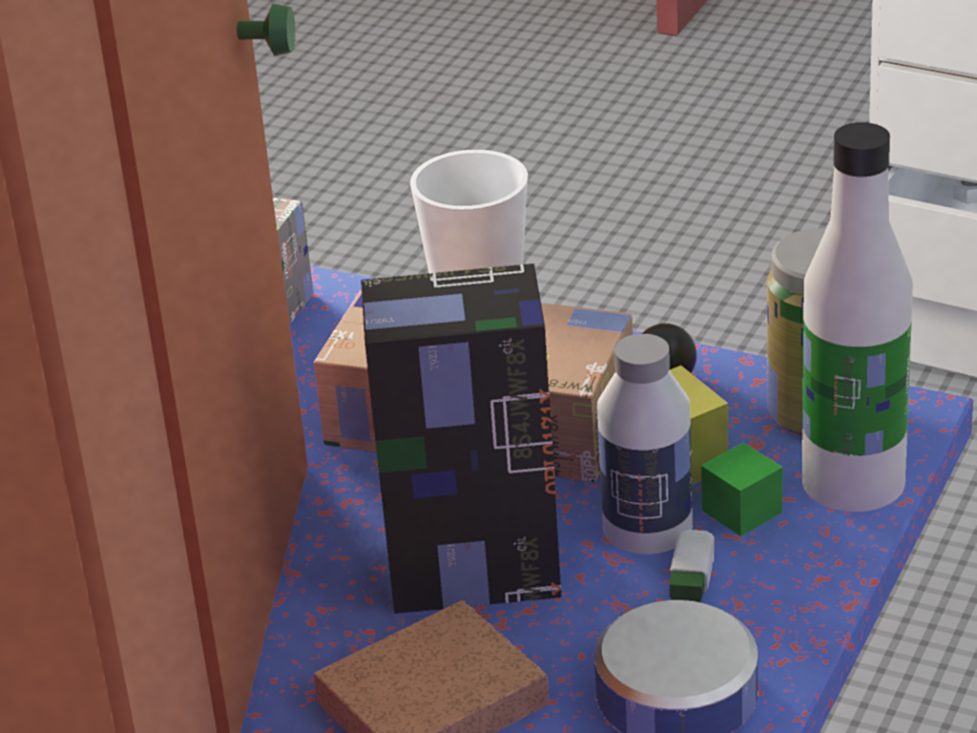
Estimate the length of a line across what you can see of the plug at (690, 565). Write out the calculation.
Physical size: about 2.2 cm
Edge pixels: (671, 562), (711, 569)
Apparent size = sqrt((711 - 671)^2 + (569 - 562)^2) = 41 px
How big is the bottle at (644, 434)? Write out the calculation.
Physical size: about 13.0 cm
Edge pixels: (640, 334), (649, 552)
Apparent size = sqrt((649 - 640)^2 + (552 - 334)^2) = 218 px
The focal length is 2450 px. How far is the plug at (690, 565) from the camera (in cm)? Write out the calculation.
Distance = focal length * physical size / apparent size = 2450 * 2.2 / 41 = 131.5 cm
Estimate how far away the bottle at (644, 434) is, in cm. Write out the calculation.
Distance = focal length * physical size / apparent size = 2450 * 13.0 / 218 = 146.1 cm
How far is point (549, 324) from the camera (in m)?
1.488
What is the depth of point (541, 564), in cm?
135.6
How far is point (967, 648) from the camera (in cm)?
266.7
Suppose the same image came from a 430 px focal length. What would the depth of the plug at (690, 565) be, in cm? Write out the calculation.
Distance = focal length * physical size / apparent size = 430 * 2.2 / 41 = 23.1 cm
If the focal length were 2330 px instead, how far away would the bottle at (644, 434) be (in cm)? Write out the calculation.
Distance = focal length * physical size / apparent size = 2330 * 13.0 / 218 = 138.9 cm
